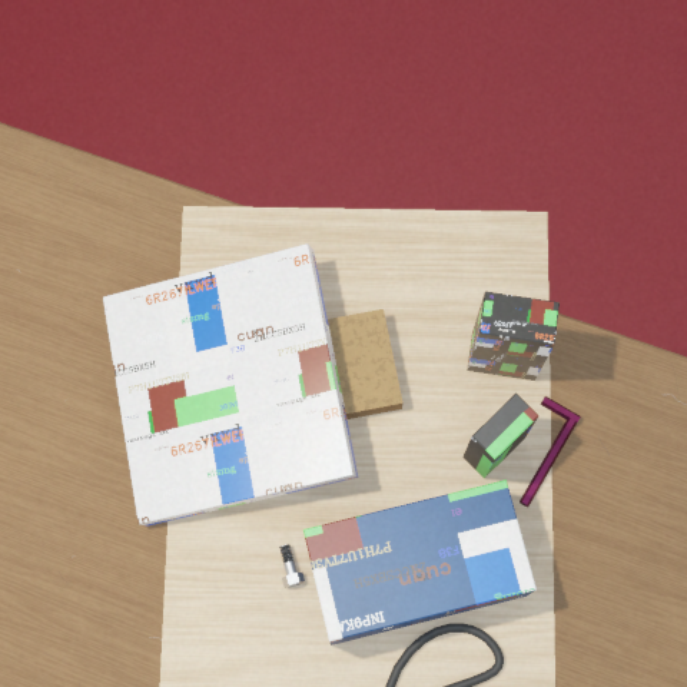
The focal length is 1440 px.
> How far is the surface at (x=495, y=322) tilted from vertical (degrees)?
90°
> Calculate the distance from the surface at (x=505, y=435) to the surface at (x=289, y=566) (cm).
17.1 cm
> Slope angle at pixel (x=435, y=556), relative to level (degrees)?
0°
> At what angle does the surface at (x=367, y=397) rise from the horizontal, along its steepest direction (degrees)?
0°
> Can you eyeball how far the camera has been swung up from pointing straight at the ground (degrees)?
14°
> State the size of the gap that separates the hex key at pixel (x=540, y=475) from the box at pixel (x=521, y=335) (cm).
1.3 cm
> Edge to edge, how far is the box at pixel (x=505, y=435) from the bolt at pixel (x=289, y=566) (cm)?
13.1 cm
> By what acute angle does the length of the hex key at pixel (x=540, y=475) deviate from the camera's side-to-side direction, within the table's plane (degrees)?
59°
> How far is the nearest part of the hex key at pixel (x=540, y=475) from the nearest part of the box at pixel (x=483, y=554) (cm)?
1.2 cm
